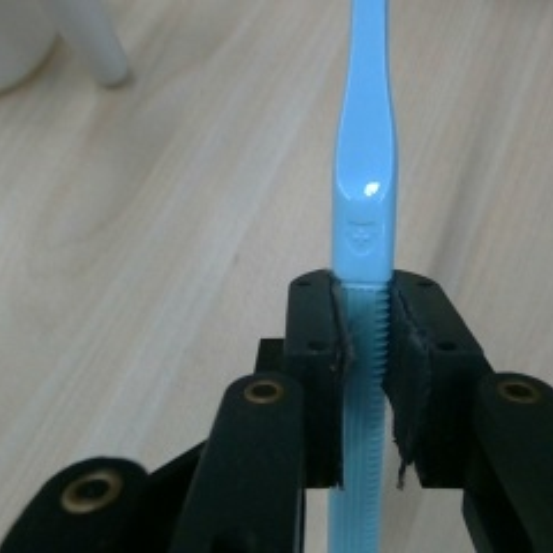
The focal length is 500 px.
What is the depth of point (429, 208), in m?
0.190
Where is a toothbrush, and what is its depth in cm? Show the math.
Position in the image: (365, 194)
Endpoints: (334, 276), (389, 276)
Apparent size = 389 − 334 = 55 px
Real size ≈ 1.0 cm
Depth = focal length × real size / apparent size = 500 × 1.0 / 55 = 9.1 cm
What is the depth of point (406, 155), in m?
0.197
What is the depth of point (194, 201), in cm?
19.6
